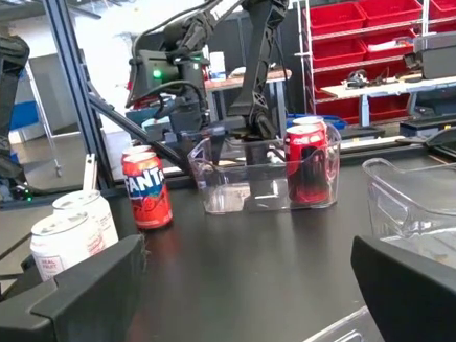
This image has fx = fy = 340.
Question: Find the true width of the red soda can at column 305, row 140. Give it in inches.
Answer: About 2.3in.

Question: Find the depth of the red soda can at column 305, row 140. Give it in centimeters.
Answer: About 53.2cm.

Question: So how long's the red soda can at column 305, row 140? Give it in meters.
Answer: About 0.126m.

